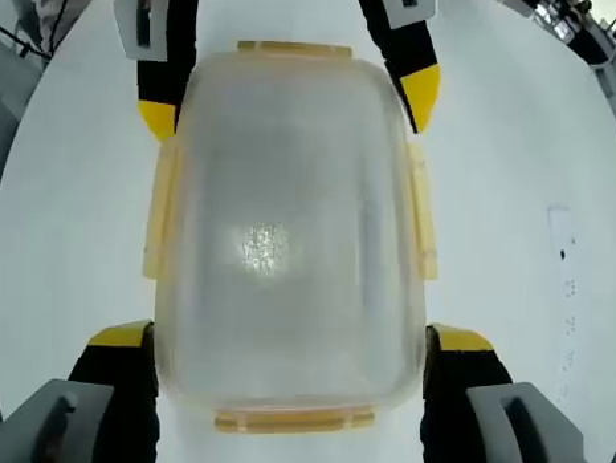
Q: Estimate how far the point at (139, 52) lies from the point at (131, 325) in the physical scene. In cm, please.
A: 12.6cm or so.
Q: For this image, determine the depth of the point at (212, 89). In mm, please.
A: Roughly 172mm.
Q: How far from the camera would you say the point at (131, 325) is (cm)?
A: It's about 11.1cm away.
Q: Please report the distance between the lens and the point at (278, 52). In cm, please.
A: It's 17.8cm away.
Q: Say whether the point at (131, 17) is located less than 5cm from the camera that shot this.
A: No.
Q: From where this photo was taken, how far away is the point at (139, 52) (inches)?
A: Roughly 3.3in.
